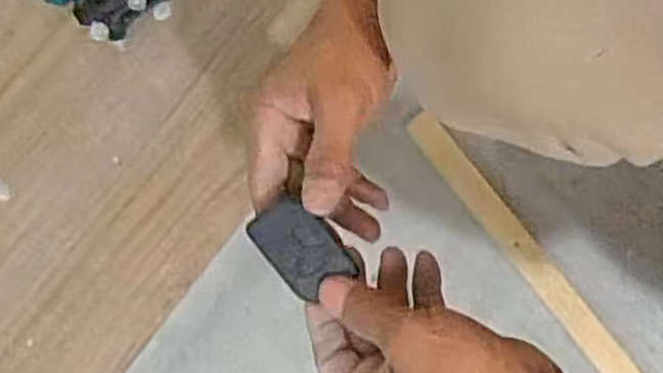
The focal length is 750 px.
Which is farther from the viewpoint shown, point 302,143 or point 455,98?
point 302,143

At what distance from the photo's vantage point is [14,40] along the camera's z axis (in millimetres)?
756

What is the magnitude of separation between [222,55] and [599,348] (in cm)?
42.9

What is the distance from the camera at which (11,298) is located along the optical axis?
2.313ft

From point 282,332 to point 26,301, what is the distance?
231 mm

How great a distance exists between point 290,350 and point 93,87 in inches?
12.12

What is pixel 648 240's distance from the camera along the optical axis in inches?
24.04

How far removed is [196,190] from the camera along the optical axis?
0.71 meters

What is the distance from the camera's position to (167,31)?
2.406ft

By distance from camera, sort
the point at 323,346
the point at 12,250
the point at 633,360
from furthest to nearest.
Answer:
the point at 12,250 → the point at 633,360 → the point at 323,346

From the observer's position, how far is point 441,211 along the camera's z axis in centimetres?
64.1

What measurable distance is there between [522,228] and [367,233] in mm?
225

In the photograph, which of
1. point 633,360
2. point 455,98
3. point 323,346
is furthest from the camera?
point 633,360

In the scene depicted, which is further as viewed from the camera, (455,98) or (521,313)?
(521,313)

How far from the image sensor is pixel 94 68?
2.404 feet

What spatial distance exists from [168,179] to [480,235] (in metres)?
0.29

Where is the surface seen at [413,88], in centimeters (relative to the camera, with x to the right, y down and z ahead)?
(4.0, -4.7, 35.9)

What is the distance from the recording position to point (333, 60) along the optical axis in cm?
40.1

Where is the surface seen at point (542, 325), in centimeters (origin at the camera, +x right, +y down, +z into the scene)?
(17.6, 11.5, 61.7)

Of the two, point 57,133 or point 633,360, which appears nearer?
point 633,360

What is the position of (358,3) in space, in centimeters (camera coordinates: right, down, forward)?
(1.5, -10.0, 40.8)

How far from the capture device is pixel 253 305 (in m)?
0.67

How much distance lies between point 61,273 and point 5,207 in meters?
0.08
